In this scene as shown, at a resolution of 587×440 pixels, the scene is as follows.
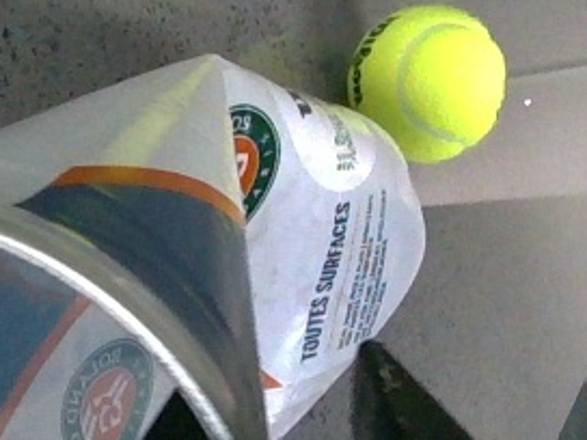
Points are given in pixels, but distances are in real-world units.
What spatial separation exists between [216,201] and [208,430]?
0.046 meters

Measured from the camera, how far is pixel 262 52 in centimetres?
32.4

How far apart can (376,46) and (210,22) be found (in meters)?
0.095

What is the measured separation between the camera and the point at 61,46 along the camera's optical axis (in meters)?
0.221

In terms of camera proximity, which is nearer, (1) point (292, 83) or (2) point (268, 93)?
(2) point (268, 93)

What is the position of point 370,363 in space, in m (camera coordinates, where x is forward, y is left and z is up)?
(0.099, -0.008, -0.016)

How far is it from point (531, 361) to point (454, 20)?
379mm

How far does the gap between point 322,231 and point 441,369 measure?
28.4 centimetres

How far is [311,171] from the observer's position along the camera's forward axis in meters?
0.213

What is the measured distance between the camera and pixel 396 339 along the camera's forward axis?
0.422 m

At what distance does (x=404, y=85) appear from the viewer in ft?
1.154

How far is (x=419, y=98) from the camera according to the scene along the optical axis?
35.0cm

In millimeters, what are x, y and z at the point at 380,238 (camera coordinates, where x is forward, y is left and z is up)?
(241, -24, -5)

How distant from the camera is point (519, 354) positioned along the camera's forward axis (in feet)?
2.075

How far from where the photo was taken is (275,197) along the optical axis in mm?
200

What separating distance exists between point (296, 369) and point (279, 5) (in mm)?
178

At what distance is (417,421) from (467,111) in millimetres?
280

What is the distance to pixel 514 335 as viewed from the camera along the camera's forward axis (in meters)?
0.630

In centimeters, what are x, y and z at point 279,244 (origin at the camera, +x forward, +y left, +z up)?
(20.3, 0.4, -0.6)
